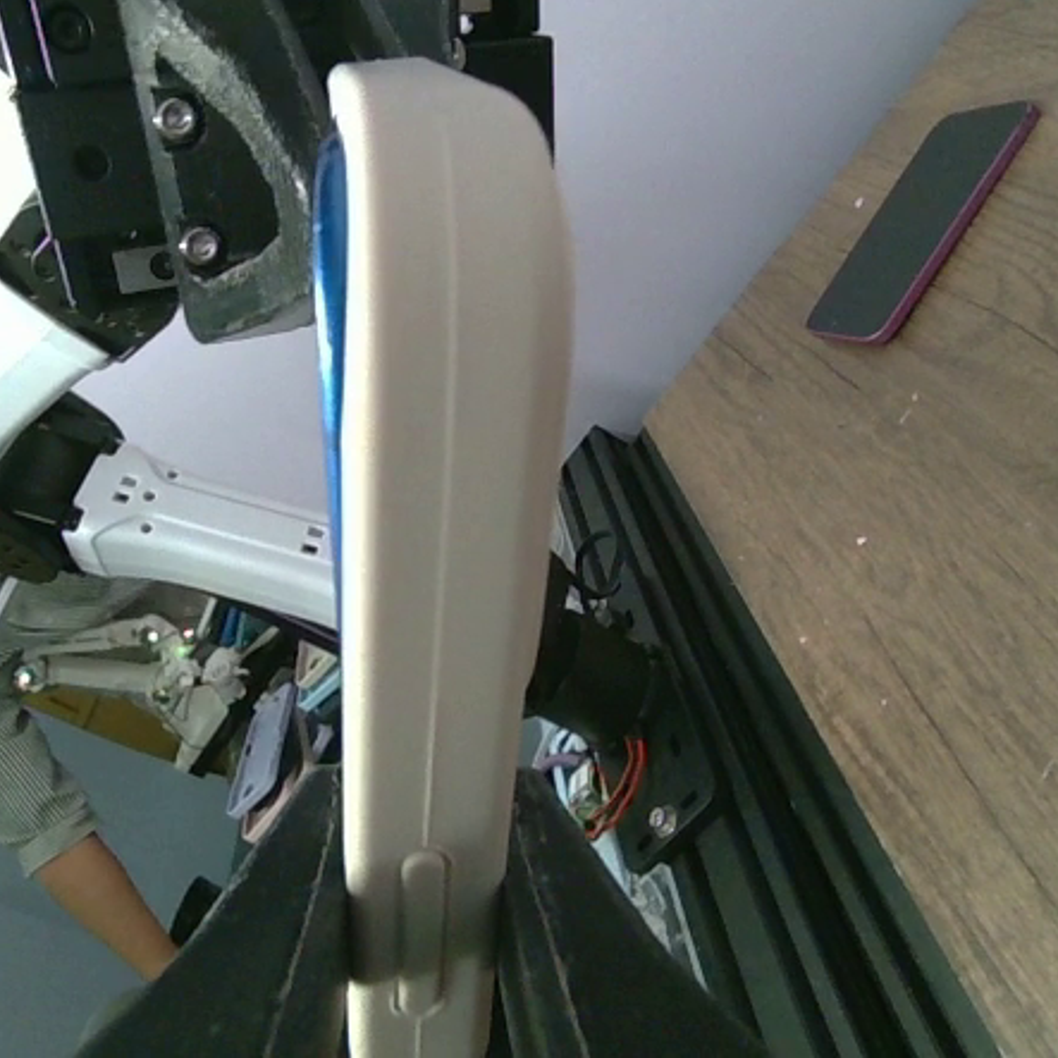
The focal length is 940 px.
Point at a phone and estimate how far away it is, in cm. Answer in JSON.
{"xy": [968, 151], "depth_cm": 50.0}
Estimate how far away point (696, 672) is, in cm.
50.1
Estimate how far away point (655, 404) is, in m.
0.706
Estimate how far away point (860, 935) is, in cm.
35.0
